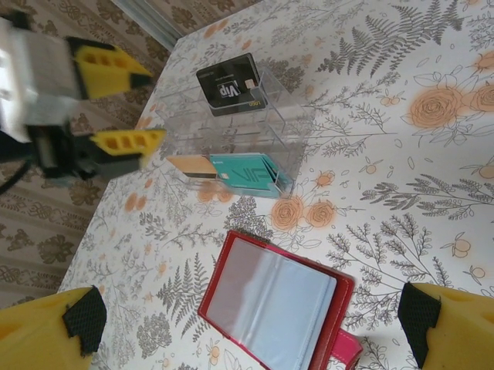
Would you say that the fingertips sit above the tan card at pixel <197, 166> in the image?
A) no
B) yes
A) no
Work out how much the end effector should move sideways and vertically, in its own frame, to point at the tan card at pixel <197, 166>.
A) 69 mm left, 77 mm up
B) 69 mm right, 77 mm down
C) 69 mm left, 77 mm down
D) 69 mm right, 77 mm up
C) 69 mm left, 77 mm down
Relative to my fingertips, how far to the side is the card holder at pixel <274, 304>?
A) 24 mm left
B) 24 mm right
B) 24 mm right
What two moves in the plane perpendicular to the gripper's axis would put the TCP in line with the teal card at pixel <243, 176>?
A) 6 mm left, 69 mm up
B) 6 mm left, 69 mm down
B) 6 mm left, 69 mm down
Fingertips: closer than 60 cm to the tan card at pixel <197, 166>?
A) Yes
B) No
A) Yes
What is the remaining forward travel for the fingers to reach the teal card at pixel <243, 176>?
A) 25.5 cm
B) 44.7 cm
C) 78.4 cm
A) 25.5 cm
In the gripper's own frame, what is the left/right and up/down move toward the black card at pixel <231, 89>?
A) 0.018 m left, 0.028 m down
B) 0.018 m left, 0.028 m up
B) 0.018 m left, 0.028 m up
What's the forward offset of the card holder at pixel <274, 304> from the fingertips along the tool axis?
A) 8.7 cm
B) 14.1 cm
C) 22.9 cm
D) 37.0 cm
B) 14.1 cm
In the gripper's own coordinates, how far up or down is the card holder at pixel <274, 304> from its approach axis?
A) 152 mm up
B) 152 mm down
B) 152 mm down
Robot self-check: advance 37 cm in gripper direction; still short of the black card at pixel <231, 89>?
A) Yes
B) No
B) No
